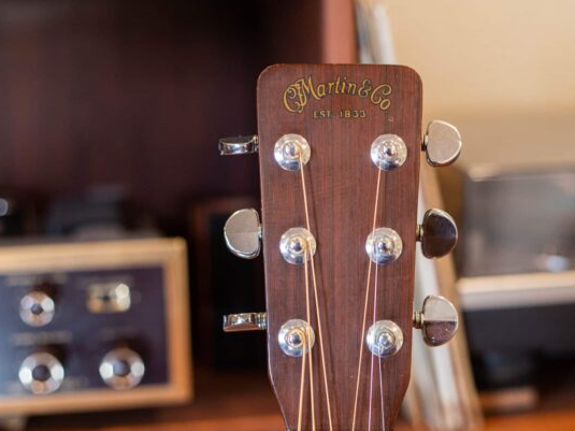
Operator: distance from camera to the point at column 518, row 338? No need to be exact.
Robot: Around 76 centimeters.
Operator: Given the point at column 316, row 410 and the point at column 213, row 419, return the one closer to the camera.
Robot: Pretty sure it's the point at column 316, row 410.
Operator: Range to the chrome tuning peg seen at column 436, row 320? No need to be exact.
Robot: 56 centimeters or so.
